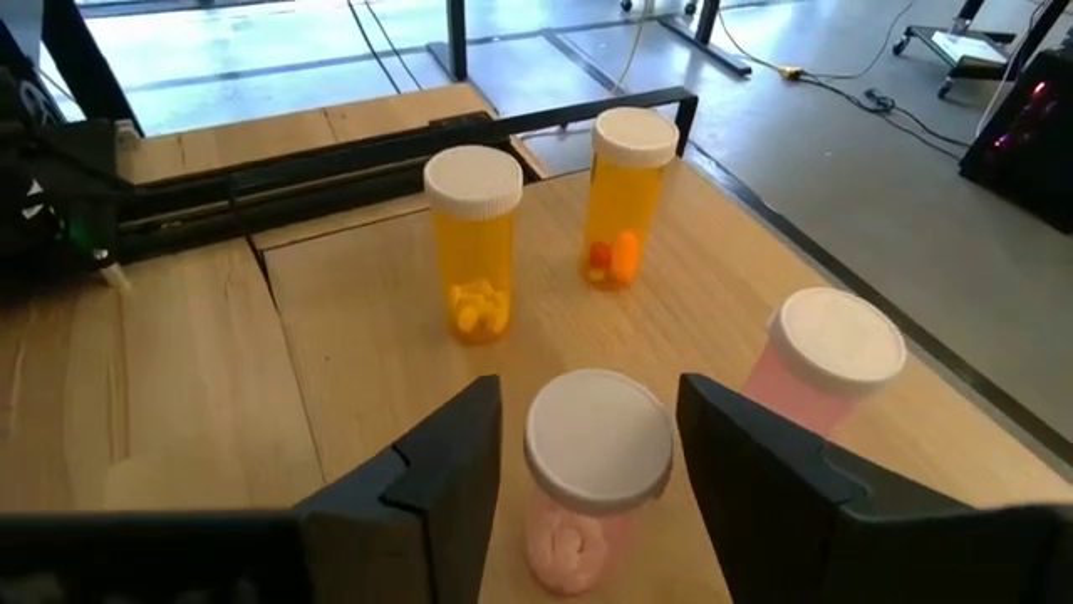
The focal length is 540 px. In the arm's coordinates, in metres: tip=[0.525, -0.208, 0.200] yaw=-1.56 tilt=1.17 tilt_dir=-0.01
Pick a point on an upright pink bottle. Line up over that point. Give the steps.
Upright pink bottle: at (597, 462)
Where the gripper would land: (599, 394)
Offset right in the image ≈ -0.002 m
Offset up in the image ≈ -0.019 m
Image right, in the arm's axes = (cos(yaw), sin(yaw)) = (cos(-1.56), sin(-1.56)) = (0.011, -1.000)
Image up, in the arm's axes = (-sin(yaw), cos(yaw)) = (1.000, 0.011)
Move = offset right * image right + offset up * image up = -0.002 * (0.011, -1.000) + (-0.019) * (1.000, 0.011) = (-0.019, 0.002) m
Goal = tip + move = (0.525, -0.208) + (-0.019, 0.002) = (0.506, -0.206) m
Length of the move = sqrt((-0.019)^2 + 0.002^2) = 0.019 m
Lined up to begin with (within 0.02 m)? 0.019 < 0.02, so yes
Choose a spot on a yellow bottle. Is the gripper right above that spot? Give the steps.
Yellow bottle: at (473, 244)
Where the gripper would land: (599, 394)
Offset right in the image ≈ -0.031 m
Offset up in the image ≈ 0.057 m
Image right, in the arm's axes = (cos(yaw), sin(yaw)) = (cos(-1.56), sin(-1.56)) = (0.011, -1.000)
Image up, in the arm's axes = (-sin(yaw), cos(yaw)) = (1.000, 0.011)
Move = offset right * image right + offset up * image up = -0.031 * (0.011, -1.000) + 0.057 * (1.000, 0.011) = (0.057, 0.032) m
Goal = tip + move = (0.525, -0.208) + (0.057, 0.032) = (0.582, -0.176) m
Length of the move = sqrt(0.057^2 + 0.032^2) = 0.065 m
Lined up (within 0.02 m)? 0.065 >= 0.02, so no
